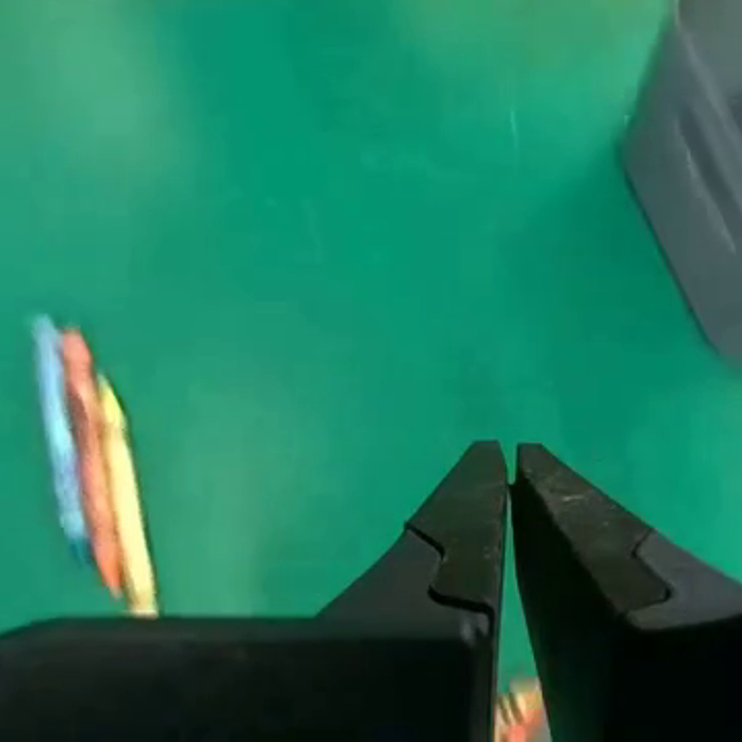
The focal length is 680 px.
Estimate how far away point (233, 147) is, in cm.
28.1
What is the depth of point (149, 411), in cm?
25.0
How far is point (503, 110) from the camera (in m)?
0.299
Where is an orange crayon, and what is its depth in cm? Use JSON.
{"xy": [81, 388], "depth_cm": 24.3}
